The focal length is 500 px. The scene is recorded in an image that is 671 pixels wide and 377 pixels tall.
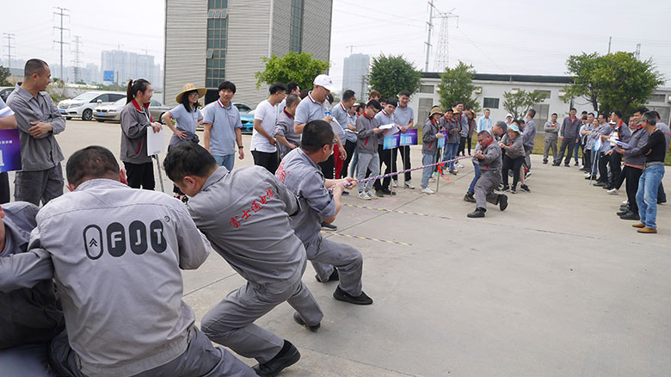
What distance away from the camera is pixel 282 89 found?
7137mm

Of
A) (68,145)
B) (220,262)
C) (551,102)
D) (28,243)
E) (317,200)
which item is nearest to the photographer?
(28,243)

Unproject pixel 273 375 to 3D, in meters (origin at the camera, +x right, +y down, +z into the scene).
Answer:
(-0.38, 1.13, 3.01)

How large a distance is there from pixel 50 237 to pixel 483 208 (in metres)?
7.03

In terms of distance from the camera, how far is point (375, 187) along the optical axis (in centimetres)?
949

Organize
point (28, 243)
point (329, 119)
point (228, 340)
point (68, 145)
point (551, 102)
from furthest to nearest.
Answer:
point (551, 102) → point (68, 145) → point (329, 119) → point (228, 340) → point (28, 243)

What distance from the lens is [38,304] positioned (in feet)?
6.84

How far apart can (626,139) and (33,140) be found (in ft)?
35.6

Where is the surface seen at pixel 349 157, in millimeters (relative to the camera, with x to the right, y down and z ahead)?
(281, -622, 9883)

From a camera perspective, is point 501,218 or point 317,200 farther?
point 501,218

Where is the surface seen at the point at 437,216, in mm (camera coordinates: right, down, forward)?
(1601, 439, 7840)

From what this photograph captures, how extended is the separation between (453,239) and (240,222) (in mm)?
4280

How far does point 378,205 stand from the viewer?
27.7ft

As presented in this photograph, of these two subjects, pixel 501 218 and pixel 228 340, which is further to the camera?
pixel 501 218

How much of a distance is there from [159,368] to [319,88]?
5428 mm

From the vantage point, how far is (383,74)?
46.2 metres

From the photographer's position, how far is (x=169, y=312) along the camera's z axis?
2068 millimetres

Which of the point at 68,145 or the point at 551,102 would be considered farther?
the point at 551,102

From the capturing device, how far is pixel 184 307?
229 cm

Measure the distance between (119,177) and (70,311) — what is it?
62 cm

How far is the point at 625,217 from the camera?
8445 mm

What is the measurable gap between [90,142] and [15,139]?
34.6 ft

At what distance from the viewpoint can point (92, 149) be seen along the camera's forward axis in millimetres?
2264
